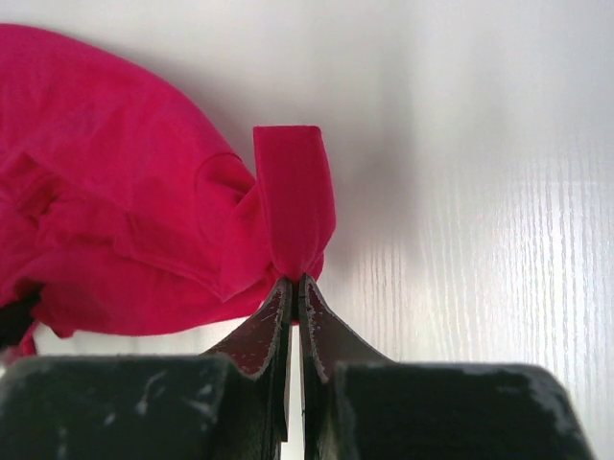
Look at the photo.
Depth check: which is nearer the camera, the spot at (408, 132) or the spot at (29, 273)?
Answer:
The spot at (408, 132).
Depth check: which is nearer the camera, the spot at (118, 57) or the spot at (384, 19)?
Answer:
The spot at (384, 19).
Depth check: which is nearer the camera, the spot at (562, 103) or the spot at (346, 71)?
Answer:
The spot at (562, 103).
